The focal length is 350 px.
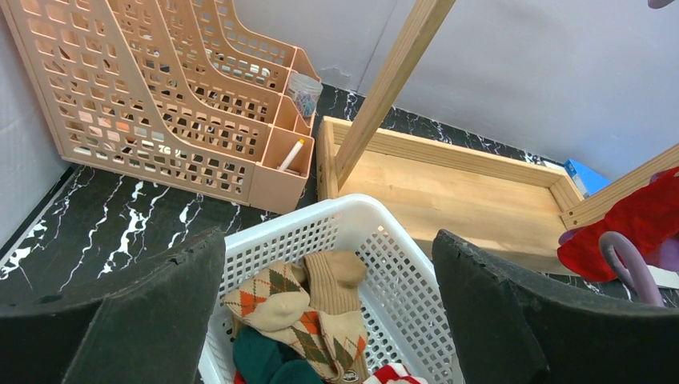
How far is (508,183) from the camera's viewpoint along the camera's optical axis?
746 mm

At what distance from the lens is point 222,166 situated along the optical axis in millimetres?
448

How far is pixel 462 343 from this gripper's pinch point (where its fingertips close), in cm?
6.5

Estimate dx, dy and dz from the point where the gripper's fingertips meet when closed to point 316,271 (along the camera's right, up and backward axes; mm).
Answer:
(-18, -75, -272)

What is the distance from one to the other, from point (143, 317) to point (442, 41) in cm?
74.5

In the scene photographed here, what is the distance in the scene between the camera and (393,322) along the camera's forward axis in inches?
17.36

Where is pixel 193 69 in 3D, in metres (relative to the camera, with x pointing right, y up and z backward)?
(-0.214, 0.193, -0.526)

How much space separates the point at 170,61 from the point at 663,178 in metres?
0.589

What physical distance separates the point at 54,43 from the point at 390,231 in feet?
1.325

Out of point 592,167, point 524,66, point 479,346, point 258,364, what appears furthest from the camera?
point 592,167

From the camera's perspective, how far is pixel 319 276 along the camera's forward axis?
0.421 m

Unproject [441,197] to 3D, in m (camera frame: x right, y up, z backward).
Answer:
(0.202, -0.003, -0.645)

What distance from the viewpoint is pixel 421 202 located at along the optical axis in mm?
619

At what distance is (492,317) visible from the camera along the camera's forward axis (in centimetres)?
9.4

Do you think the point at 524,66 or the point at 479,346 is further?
the point at 524,66

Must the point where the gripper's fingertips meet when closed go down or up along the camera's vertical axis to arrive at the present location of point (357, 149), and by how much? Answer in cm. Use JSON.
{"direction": "up", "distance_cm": 8.0}

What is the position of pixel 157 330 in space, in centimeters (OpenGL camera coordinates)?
(-4.7, -3.6, -9.2)

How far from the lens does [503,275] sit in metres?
0.092

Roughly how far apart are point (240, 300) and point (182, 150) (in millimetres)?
207

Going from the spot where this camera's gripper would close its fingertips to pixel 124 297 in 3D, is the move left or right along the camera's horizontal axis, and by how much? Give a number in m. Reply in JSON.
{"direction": "left", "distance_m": 0.045}

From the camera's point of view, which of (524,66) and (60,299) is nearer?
(60,299)

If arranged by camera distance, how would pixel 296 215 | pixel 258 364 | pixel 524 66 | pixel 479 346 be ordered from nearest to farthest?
pixel 479 346 < pixel 258 364 < pixel 296 215 < pixel 524 66

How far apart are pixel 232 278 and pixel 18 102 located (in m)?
0.301

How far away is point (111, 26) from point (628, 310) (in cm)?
40.4

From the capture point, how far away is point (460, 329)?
11.7 centimetres

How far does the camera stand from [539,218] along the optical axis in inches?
27.78

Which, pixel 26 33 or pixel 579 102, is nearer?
pixel 26 33
